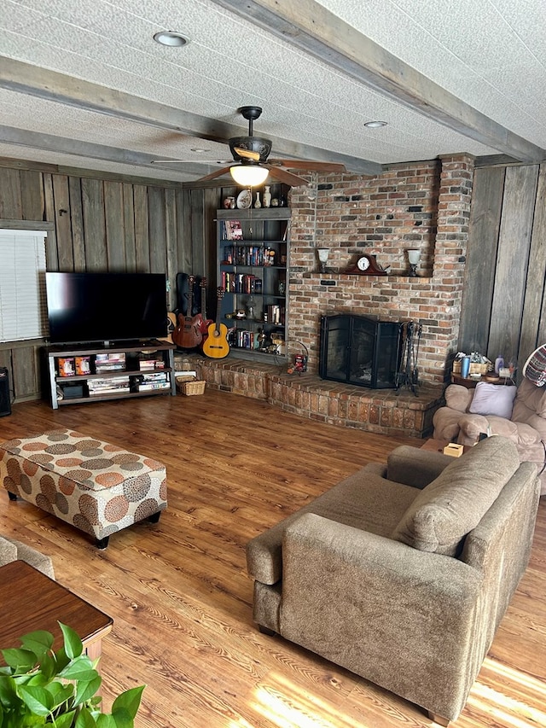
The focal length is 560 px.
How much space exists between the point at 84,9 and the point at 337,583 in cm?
231

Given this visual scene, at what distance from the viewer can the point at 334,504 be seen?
2820 millimetres

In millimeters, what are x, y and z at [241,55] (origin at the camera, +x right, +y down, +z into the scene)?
(-138, -1332, 2434)

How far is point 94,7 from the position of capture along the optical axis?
2000 mm

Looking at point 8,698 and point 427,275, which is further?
point 427,275

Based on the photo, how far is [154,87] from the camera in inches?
118

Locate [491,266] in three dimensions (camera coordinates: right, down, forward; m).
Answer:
(2.01, -0.89, 5.17)

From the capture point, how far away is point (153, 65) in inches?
104

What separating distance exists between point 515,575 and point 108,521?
6.97 ft

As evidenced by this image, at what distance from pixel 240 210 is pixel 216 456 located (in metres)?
3.25

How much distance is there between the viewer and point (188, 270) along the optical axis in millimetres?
7457

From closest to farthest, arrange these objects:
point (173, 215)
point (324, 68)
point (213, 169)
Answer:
point (324, 68), point (213, 169), point (173, 215)

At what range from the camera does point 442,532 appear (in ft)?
6.71

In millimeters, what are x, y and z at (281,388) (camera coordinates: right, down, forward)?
(85, 260, 5926)

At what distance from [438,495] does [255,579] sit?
87 centimetres

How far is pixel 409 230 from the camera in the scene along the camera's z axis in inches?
215

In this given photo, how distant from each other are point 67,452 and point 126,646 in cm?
142

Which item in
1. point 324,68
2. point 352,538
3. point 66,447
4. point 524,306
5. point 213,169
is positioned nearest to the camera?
point 352,538

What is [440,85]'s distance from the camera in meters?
2.90

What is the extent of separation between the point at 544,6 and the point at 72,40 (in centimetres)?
183

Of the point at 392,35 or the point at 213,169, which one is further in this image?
the point at 213,169

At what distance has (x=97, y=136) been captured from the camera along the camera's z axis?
4.37 m

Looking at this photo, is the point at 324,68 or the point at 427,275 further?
the point at 427,275
